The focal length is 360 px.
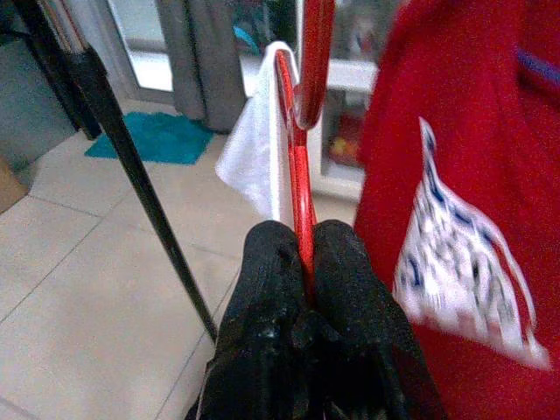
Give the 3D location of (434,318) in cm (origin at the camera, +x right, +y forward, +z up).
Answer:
(15.9, 36.2, -11.7)

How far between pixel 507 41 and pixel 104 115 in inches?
14.12

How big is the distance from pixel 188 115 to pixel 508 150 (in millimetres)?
1195

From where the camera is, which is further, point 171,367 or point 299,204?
point 171,367

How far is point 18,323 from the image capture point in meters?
0.935

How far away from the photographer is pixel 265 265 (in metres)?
0.075

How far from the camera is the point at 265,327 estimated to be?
6.0cm

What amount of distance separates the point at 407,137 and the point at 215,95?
101.9 centimetres

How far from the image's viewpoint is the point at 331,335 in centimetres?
6.4

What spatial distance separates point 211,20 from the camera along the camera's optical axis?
1061mm

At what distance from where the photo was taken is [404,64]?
12.82 inches

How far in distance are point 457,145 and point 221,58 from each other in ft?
3.336

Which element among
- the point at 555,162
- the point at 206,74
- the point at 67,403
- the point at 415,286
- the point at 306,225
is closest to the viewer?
the point at 306,225

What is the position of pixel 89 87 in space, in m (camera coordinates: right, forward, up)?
(-0.188, 0.340, 0.115)

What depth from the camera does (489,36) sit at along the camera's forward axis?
0.237 metres

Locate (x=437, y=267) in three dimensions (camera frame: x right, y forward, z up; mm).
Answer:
(151, 340, -60)

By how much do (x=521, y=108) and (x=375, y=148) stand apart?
16.2cm

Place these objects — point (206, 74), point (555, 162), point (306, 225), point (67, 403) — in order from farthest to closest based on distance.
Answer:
point (206, 74), point (67, 403), point (555, 162), point (306, 225)

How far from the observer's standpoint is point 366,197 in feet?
1.421

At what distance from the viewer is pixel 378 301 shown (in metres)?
0.066

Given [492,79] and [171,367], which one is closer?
[492,79]

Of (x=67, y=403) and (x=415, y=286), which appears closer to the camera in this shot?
(x=415, y=286)
